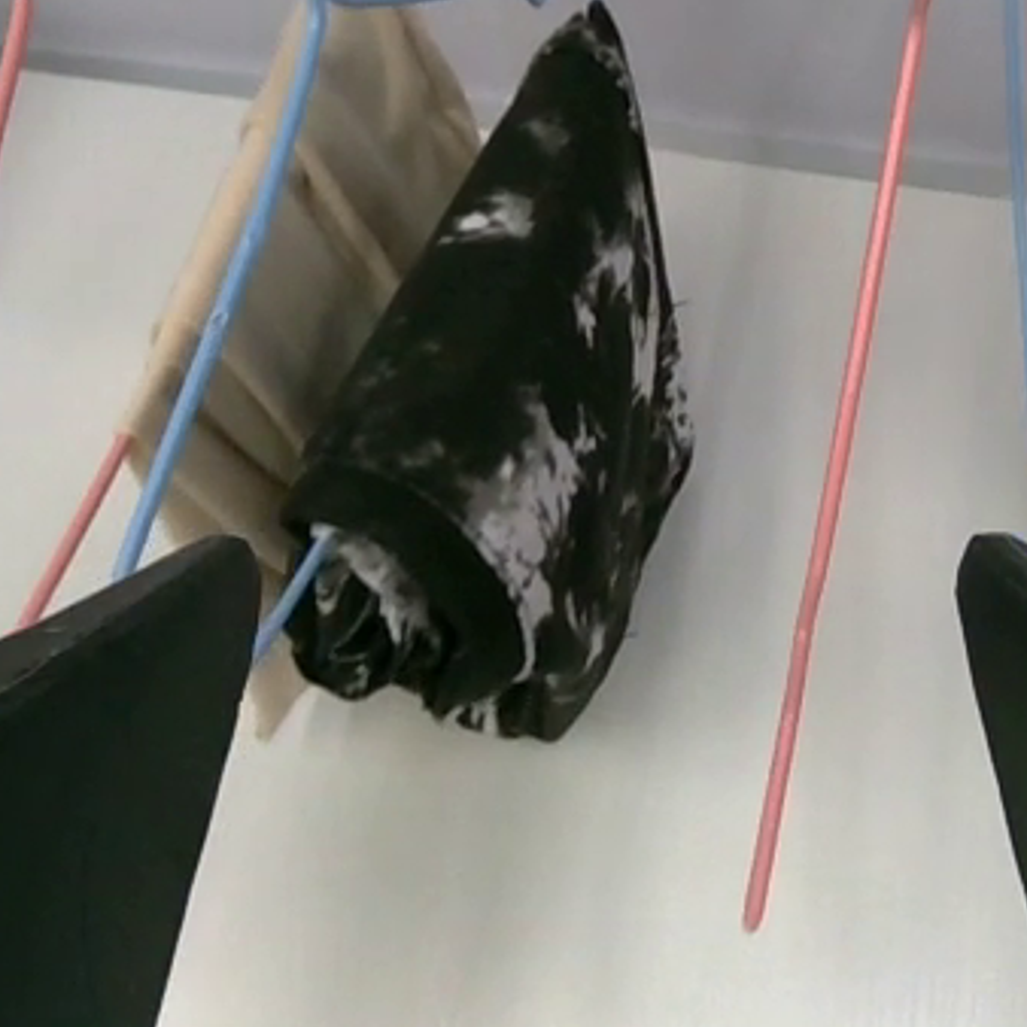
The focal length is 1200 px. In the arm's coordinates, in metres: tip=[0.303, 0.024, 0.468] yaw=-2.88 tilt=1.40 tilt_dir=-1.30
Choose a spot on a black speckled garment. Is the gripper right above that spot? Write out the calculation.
Black speckled garment: at (496, 463)
Spot straight below the gripper: (666, 946)
Error right in the picture ≈ -0.043 m
Error up in the picture ≈ 0.098 m
Picture right, in the arm's axes = (cos(yaw), sin(yaw)) = (cos(-2.88), sin(-2.88)) = (-0.966, -0.259)
Picture up, in the arm's axes = (-sin(yaw), cos(yaw)) = (0.259, -0.966)
Move = error right * picture right + error up * picture up = -0.043 * (-0.966, -0.259) + 0.098 * (0.259, -0.966) = (0.067, -0.084) m
Target = tip + move = (0.303, 0.024) + (0.067, -0.084) = (0.370, -0.060) m
Length of the move = sqrt(0.067^2 + (-0.084)^2) = 0.107 m
Lined up (within 0.02 m)? 0.107 >= 0.02, so no
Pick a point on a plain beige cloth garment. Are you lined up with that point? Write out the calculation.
Plain beige cloth garment: at (387, 141)
Spot straight below the gripper: (666, 946)
Error right in the picture ≈ -0.108 m
Error up in the picture ≈ 0.277 m
Picture right, in the arm's axes = (cos(yaw), sin(yaw)) = (cos(-2.88), sin(-2.88)) = (-0.966, -0.259)
Picture up, in the arm's axes = (-sin(yaw), cos(yaw)) = (0.259, -0.966)
Move = error right * picture right + error up * picture up = -0.108 * (-0.966, -0.259) + 0.277 * (0.259, -0.966) = (0.176, -0.240) m
Target = tip + move = (0.303, 0.024) + (0.176, -0.240) = (0.479, -0.216) m
Length of the move = sqrt(0.176^2 + (-0.240)^2) = 0.298 m
Lined up (within 0.02 m)? 0.298 >= 0.02, so no
